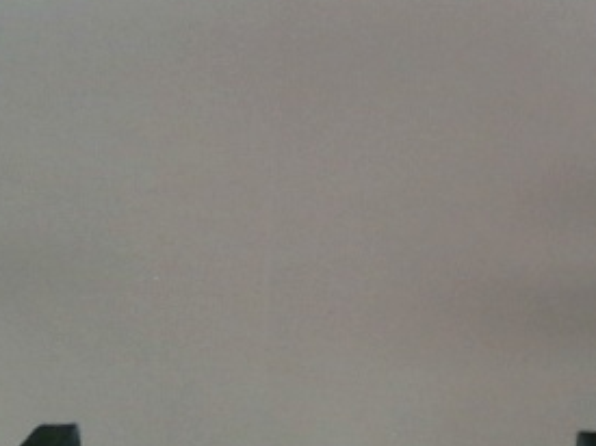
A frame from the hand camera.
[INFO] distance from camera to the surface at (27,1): 57.9 cm
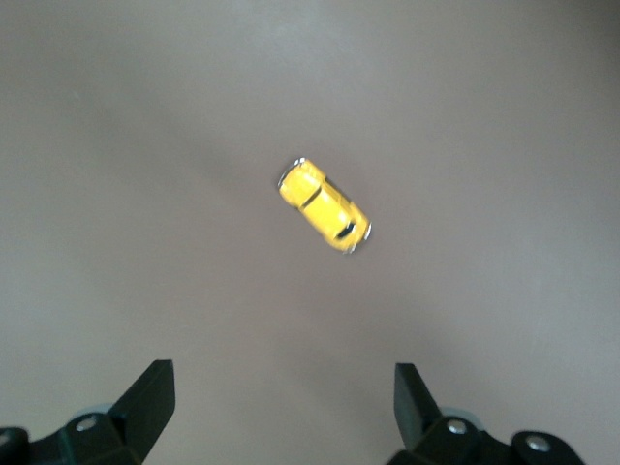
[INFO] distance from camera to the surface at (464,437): 10.0 cm
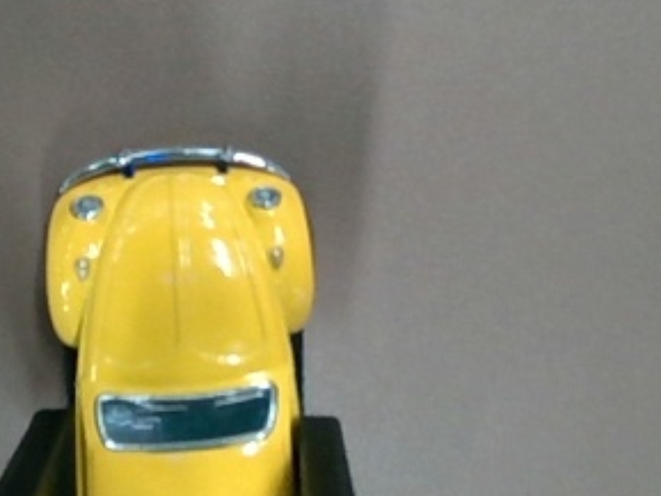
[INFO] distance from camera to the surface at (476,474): 19.0 cm
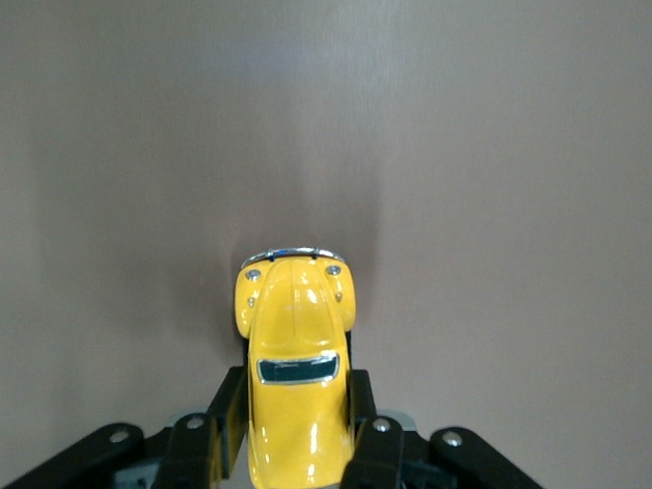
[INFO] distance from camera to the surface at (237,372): 15.1 cm
